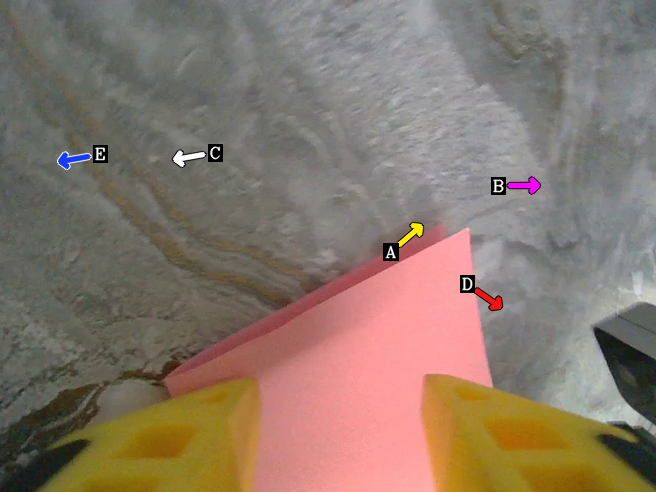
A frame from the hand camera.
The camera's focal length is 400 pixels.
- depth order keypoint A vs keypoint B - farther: Keypoint B.
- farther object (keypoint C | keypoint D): Keypoint D.
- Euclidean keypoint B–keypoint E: 18cm.
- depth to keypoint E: 7cm.
